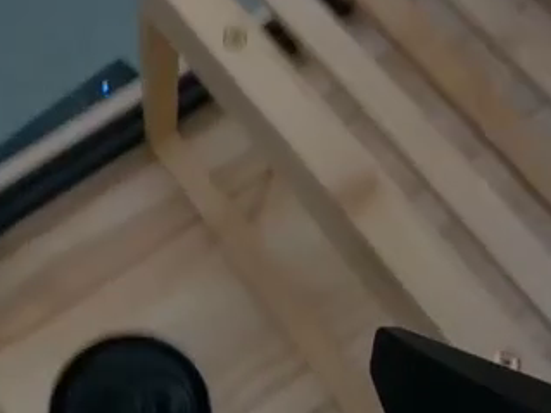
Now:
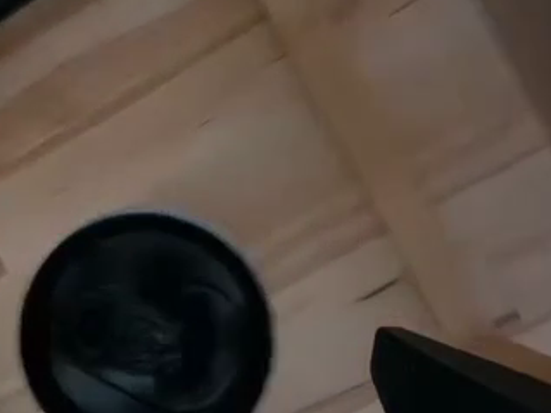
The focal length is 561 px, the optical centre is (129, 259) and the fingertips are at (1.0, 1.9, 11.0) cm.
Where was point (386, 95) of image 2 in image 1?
[292, 269]
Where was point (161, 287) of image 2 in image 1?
[141, 376]
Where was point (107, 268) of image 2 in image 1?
[104, 372]
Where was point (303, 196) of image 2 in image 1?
[244, 345]
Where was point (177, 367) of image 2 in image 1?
out of view
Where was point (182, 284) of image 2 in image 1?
[154, 375]
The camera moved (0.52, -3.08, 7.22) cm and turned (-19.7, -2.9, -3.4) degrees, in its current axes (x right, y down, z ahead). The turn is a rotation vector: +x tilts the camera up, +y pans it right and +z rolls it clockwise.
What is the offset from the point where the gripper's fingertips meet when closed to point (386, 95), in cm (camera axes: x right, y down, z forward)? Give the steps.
Same point in image 1: (292, 269)
Lens distortion: small
With the camera's turn undone = (292, 269) rotated by (19.7, 2.9, 3.4) degrees = (338, 79)
Parallax in x = 338 - 386 = -48 px
Pixels from centre = 338 - 129 = 209 px
Depth = (focal length · move right - pixels from centre · move ahead) / parallax = (561 · 0.52 - 209 · 7.22) / (-48) = (291.72 - 1508.98) / (-48) = -1217.26 / (-48) = 25.4 cm
Right of the camera = (x - centre x) · depth / focal length = (386 - 129) · 25.4 / 561 = 11.6 cm
Down from the camera = (y - centre y) · depth / focal length = (95 - 259) · 25.4 / 561 = -7.4 cm
From the fingertips = (right, down, depth) - fingertips = (11.6, -7.4, 25.4) - (1.0, 1.9, 11.0) = (10.6, -9.3, 14.4) cm
Would the fingertips close on that exact spot? no
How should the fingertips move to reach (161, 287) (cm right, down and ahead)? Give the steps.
Same point in image 1: (141, 376)
Lens distortion: small
With the camera's turn undone = (141, 376) rotated by (19.7, 2.9, 3.4) degrees = (168, 182)
Parallax in y = 182 - 287 = -105 px
Pixels from centre = 182 - 259 = -77 px
Depth = (focal length · move down - pixels from centre · move ahead) / parallax = (561 · (-3.08) - (-77) · 7.22) / (-105) = (-1727.88 - (-555.94)) / (-105) = -1171.94 / (-105) = 11.2 cm
Right of the camera = (x - centre x) · depth / focal length = (161 - 129) · 11.2 / 561 = 0.6 cm
Down from the camera = (y - centre y) · depth / focal length = (287 - 259) · 11.2 / 561 = 0.6 cm
From the fingertips = (right, down, depth) - fingertips = (0.6, 0.6, 11.2) - (1.0, 1.9, 11.0) = (-0.4, -1.3, 0.2) cm
Would the fingertips close on that exact spot? maybe
